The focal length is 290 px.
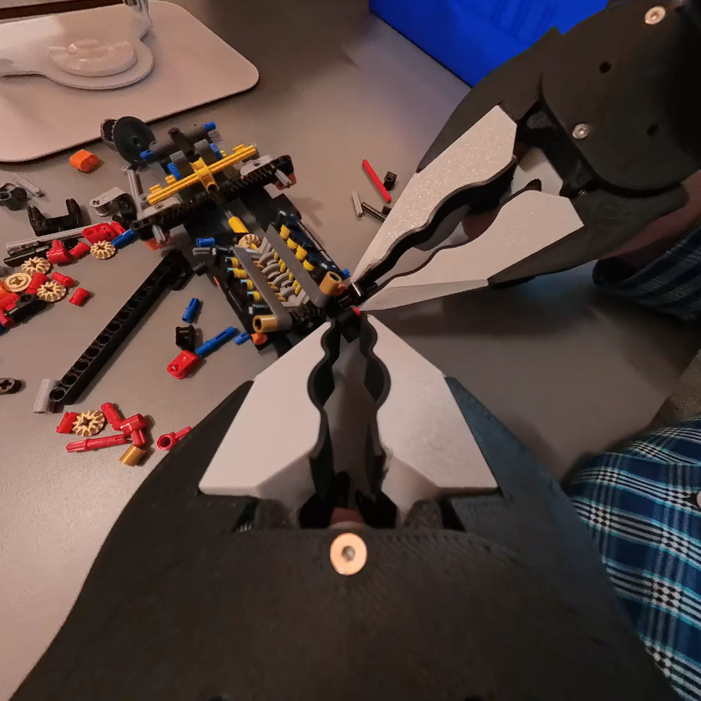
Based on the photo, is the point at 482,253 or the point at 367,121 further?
the point at 367,121

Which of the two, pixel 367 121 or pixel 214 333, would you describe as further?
pixel 367 121

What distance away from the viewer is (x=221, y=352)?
0.555 ft

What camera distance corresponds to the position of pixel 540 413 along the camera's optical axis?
18.1cm

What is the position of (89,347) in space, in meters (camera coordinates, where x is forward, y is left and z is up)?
(0.152, 0.135, 0.002)

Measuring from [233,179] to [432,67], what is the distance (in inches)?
12.21

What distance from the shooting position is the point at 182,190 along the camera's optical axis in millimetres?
173

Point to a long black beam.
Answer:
[114, 330]

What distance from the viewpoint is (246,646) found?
40 mm

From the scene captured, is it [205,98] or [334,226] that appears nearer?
[334,226]

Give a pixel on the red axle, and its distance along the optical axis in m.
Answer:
[375,180], 0.238 m

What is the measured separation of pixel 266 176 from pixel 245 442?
0.556 ft

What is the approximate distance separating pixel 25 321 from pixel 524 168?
27.1cm

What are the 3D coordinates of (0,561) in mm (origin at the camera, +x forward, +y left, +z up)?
(121, 144, -87)

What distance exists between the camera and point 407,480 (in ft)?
0.217

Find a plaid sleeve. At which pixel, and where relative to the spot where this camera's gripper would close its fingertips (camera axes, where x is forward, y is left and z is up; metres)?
[637, 531], offset (-0.036, -0.113, -0.087)

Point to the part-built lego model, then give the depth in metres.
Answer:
(265, 273), 0.147 metres

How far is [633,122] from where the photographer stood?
10.9cm

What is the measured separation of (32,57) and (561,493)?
17.07 inches

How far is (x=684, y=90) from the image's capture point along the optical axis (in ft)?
0.343

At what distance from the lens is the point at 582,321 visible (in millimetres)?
214
